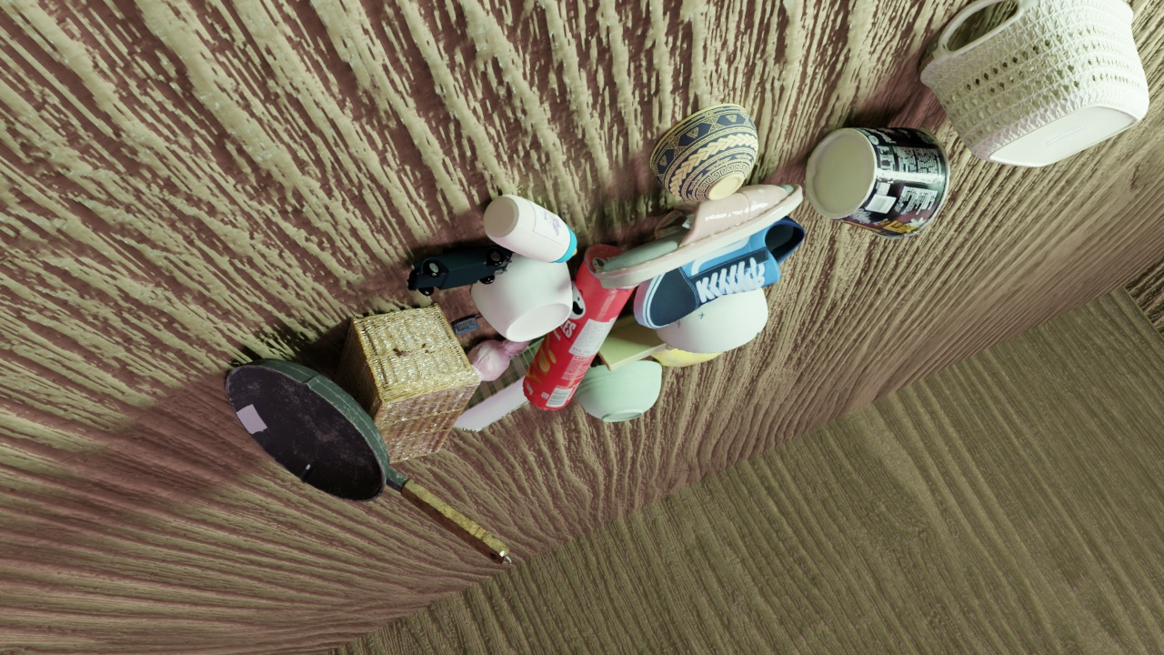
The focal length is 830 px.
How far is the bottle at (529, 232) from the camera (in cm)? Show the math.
Endpoints: (485, 209), (576, 251)
True size ~ 10.2 cm
Size in the image = sqrt((576 - 485)**2 + (251 - 209)**2) = 100 px
Distance = focal length * true size / size in the image = 830 * 10.2 / 100 = 84.7 cm
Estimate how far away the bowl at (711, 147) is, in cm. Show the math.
Endpoints: (651, 154), (758, 153)
True size ~ 10.9 cm
Size in the image = sqrt((758 - 651)**2 + (154 - 153)**2) = 107 px
Distance = focal length * true size / size in the image = 830 * 10.9 / 107 = 84.6 cm
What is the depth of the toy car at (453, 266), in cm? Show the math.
Endpoints: (408, 275), (513, 254)
True size ~ 10.8 cm
Size in the image = sqrt((513 - 408)**2 + (275 - 254)**2) = 107 px
Distance = focal length * true size / size in the image = 830 * 10.8 / 107 = 83.8 cm
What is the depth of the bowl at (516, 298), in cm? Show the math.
Endpoints: (471, 298), (573, 298)
True size ~ 11.5 cm
Size in the image = 573 - 471 = 102 px
Distance = focal length * true size / size in the image = 830 * 11.5 / 102 = 93.6 cm
